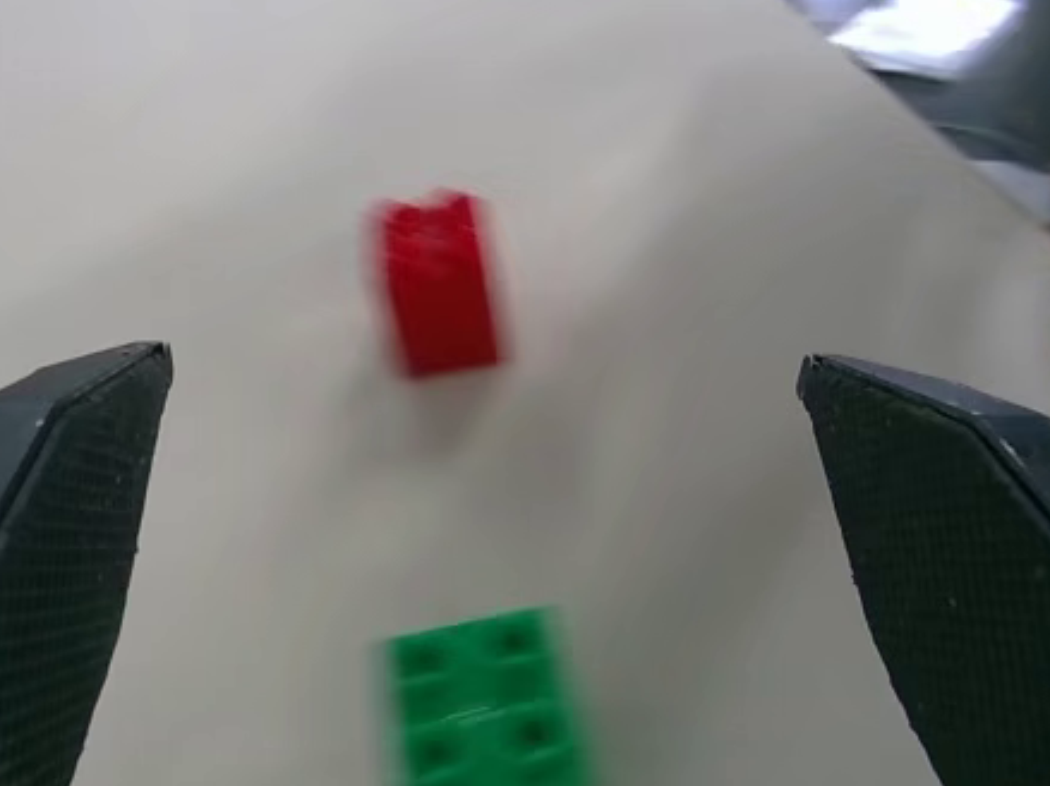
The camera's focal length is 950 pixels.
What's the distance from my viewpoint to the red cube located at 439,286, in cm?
25.7 cm
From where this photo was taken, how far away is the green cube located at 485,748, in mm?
149 mm
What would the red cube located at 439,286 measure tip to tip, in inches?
2.0 in
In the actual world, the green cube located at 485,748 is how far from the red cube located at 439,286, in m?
0.133 m
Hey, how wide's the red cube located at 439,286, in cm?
2.9 cm
